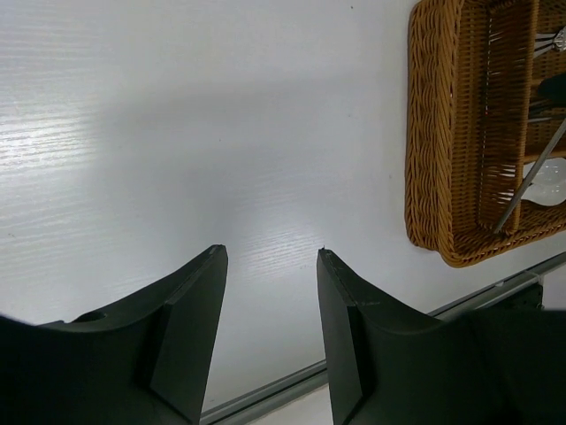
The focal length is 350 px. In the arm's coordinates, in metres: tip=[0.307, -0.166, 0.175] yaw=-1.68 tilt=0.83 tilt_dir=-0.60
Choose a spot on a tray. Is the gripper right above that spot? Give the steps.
Tray: at (429, 133)
Going straight down, the gripper lands at: (188, 204)
Gap right in the picture ~ 0.234 m
Gap up in the picture ~ 0.066 m
Picture right, in the arm's axes = (cos(yaw), sin(yaw)) = (cos(-1.68), sin(-1.68)) = (-0.109, -0.994)
Picture up, in the arm's axes = (-sin(yaw), cos(yaw)) = (0.994, -0.109)
Move = gap right * picture right + gap up * picture up = 0.234 * (-0.109, -0.994) + 0.066 * (0.994, -0.109) = (0.040, -0.240) m
New position = tip + move = (0.307, -0.166) + (0.040, -0.240) = (0.347, -0.406) m
Distance to move = sqrt(0.040**2 + (-0.240)**2) = 0.243 m
Lined up (within 0.02 m)? 0.243 >= 0.02, so no
